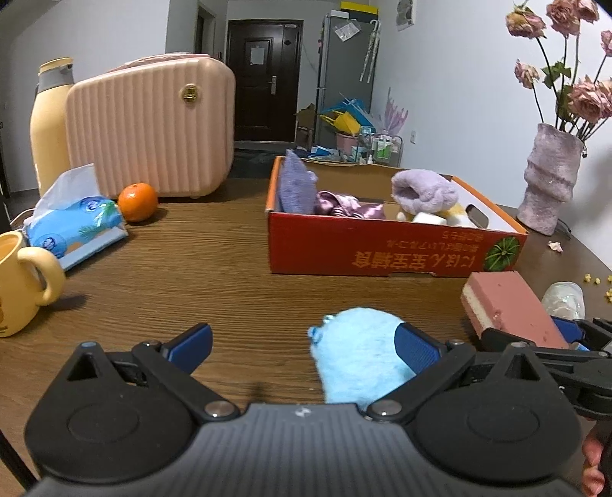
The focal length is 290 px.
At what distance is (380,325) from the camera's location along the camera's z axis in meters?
0.193

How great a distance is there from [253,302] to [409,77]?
2056mm

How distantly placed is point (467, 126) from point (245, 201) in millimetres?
1161

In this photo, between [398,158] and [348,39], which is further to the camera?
[348,39]

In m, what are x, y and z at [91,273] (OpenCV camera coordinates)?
(-0.248, 0.021, 0.266)

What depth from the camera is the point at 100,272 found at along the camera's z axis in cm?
26.9

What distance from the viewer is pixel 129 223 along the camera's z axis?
1.211ft

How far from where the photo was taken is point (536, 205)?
466 mm

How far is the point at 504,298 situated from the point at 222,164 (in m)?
0.422

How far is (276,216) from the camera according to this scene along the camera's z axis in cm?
25.8

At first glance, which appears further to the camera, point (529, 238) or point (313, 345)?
point (529, 238)

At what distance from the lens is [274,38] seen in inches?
136.35

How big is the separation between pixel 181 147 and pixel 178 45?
2.710 meters

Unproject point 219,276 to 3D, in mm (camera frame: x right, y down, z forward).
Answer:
(-87, 21, 287)

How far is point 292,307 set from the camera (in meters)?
0.257

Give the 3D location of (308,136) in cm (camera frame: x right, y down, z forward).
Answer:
(5.2, -169.3, 382.4)

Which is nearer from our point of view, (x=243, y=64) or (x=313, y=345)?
(x=313, y=345)

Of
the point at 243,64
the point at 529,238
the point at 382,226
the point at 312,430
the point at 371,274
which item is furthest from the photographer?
the point at 243,64

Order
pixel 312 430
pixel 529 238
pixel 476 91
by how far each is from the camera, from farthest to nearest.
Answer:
pixel 476 91 → pixel 529 238 → pixel 312 430

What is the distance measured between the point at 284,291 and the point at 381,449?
23.2cm

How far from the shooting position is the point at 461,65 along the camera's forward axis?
1017 mm

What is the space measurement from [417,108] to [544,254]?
1546mm

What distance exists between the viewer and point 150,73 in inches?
12.24
